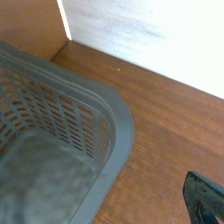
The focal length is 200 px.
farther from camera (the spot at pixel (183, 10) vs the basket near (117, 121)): The spot at pixel (183, 10)
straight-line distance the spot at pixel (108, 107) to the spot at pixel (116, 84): 38 cm
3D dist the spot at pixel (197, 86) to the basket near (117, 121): 44 cm
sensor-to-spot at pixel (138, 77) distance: 61 cm
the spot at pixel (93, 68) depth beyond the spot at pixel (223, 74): 12 cm
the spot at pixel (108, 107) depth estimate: 23 cm
